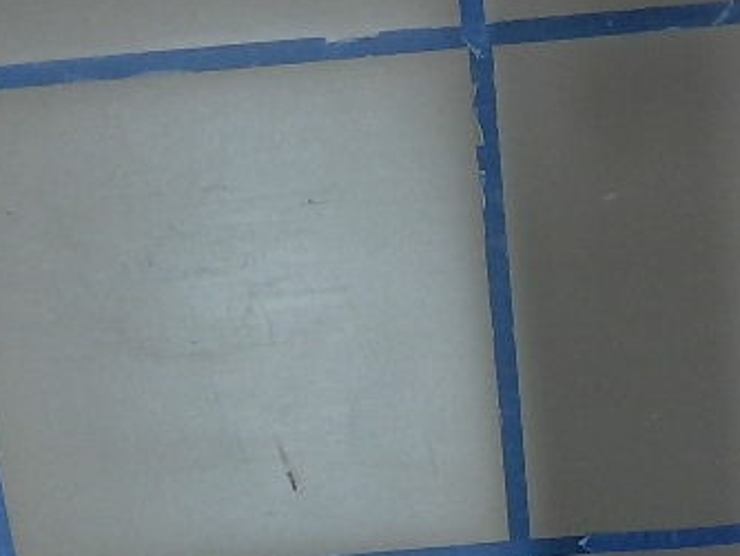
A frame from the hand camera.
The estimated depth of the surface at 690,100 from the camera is 17 in.
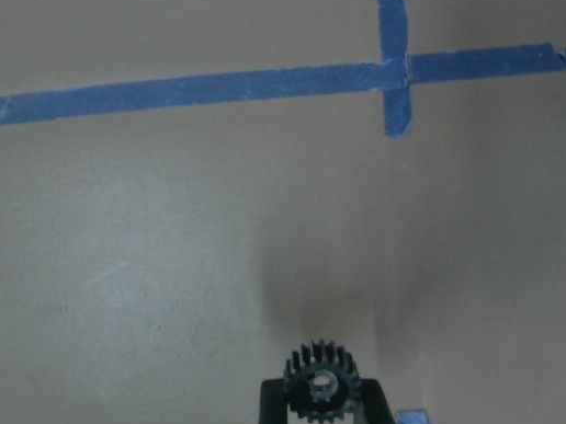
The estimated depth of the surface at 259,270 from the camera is 7 in.
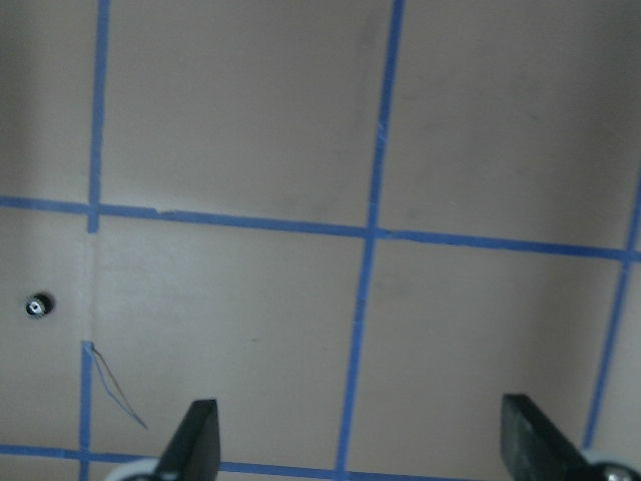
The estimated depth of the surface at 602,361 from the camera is 17 in.
